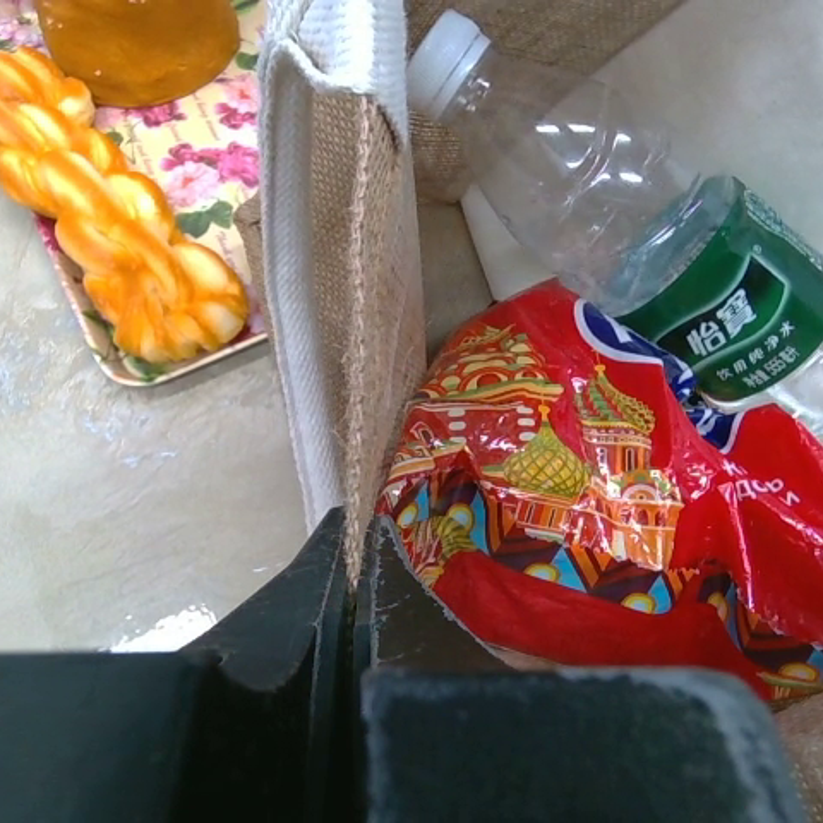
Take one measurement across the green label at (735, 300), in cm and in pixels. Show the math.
Physical size ≈ 5.1 cm
Edge pixels: (693, 263), (804, 361)
Apparent size = √((804 − 693)² + (361 − 263)²) = 148 px
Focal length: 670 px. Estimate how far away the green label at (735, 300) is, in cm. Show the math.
Depth = focal length × physical size / apparent size = 670 × 5.1 / 148 = 23.1 cm
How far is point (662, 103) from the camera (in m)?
0.23
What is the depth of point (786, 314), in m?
0.22
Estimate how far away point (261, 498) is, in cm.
32.7
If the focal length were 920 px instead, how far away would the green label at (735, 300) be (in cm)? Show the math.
Depth = focal length × physical size / apparent size = 920 × 5.1 / 148 = 31.7 cm
